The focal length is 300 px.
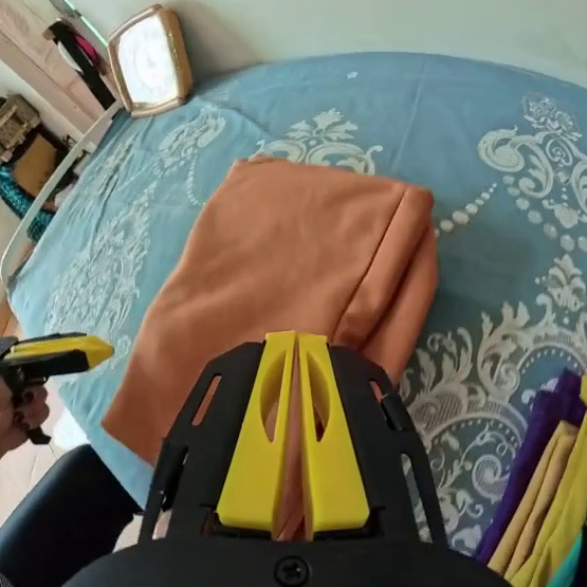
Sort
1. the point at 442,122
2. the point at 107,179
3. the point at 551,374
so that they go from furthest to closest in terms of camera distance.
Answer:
the point at 107,179 > the point at 442,122 > the point at 551,374

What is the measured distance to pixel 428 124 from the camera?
424mm

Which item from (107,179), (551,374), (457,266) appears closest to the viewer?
(551,374)

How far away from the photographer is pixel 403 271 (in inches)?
10.43

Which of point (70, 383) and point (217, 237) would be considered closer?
point (217, 237)

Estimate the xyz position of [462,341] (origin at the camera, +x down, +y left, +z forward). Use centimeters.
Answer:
(4.3, -17.0, 26.7)

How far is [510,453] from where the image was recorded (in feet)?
0.66

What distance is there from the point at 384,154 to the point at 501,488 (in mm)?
454

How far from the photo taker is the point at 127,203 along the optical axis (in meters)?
0.68

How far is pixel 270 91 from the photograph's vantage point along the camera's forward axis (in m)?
0.66

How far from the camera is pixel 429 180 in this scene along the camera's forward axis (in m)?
0.37

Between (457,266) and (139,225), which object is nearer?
(457,266)

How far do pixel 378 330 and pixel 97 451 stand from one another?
1.477 ft

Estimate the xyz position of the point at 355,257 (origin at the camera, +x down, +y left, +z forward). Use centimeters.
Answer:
(-3.6, -6.0, 28.3)

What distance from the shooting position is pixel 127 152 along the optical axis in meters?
0.86

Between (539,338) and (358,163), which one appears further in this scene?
(358,163)

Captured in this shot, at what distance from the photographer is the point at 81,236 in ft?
2.37

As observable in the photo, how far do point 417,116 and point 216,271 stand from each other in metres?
0.42

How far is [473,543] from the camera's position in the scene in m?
0.17

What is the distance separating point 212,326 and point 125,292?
0.32 meters

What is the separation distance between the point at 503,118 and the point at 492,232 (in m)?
0.26

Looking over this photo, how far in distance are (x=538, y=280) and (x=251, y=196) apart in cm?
35.1

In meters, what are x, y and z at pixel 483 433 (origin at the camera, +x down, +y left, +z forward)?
(0.122, -0.179, 0.220)
